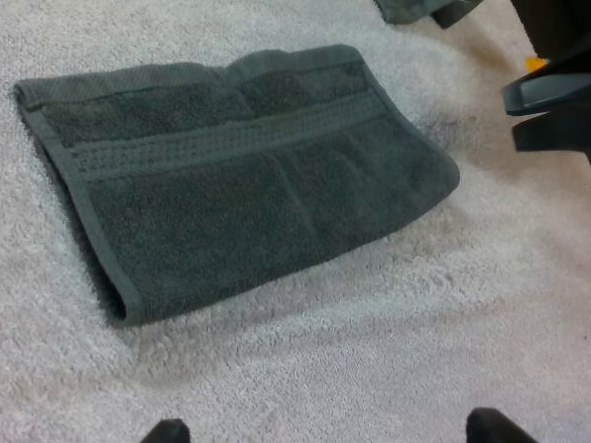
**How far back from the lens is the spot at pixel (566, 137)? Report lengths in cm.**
That's 42.2 cm.

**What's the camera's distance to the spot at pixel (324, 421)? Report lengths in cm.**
About 32.4 cm.

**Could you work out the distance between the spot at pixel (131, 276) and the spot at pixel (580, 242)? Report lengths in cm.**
That's roughly 41.0 cm.

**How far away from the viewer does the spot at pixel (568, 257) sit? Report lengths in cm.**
I'd say 51.3 cm.

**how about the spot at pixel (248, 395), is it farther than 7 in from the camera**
Yes.

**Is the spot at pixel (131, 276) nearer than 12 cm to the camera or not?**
No.

